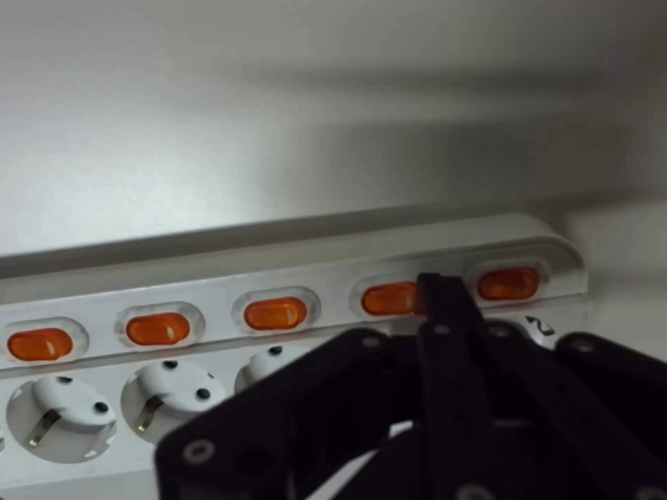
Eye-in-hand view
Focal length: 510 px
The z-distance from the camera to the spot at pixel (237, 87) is 0.191 m.
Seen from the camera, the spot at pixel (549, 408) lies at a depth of 0.090 m.
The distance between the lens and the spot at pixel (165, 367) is 0.205 m.
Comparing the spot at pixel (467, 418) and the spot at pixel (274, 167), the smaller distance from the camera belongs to the spot at pixel (467, 418).
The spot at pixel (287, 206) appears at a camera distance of 0.206 m.
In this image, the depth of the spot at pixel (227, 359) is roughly 0.187 m.
